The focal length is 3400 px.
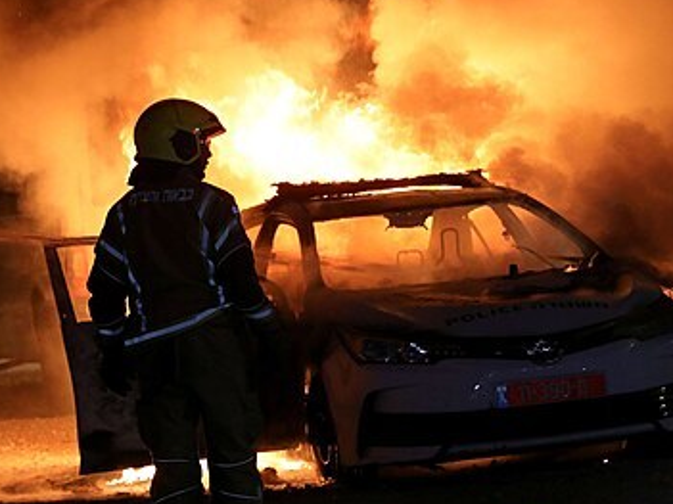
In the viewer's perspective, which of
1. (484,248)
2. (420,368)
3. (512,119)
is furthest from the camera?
(512,119)

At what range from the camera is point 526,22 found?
2641 centimetres

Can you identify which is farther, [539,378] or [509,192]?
[509,192]

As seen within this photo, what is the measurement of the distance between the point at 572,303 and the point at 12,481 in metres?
4.81

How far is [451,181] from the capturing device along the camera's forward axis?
19.6m

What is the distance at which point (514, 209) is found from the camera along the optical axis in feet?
64.5

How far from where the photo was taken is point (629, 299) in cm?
1711

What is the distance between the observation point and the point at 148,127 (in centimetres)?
1384

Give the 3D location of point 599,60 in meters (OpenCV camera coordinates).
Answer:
(2.05, -1.50, 26.58)

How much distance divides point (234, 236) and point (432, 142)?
1195 centimetres

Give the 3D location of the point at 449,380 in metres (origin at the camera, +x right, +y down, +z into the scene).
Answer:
(0.54, 0.61, 16.18)

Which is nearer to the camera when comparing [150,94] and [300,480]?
[300,480]

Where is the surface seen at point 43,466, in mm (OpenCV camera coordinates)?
(-1880, 1377, 21742)

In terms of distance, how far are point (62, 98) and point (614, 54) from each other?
6336 millimetres

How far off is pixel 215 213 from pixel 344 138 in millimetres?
12736

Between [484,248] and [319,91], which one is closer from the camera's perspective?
[484,248]

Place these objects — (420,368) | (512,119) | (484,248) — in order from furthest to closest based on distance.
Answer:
(512,119), (484,248), (420,368)

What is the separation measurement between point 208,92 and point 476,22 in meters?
2.88

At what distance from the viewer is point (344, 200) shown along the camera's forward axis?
63.0 feet

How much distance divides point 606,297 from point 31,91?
1498 centimetres

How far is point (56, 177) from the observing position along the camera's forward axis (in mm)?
31922

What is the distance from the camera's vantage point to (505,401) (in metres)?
16.3

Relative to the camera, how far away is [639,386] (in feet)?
54.4
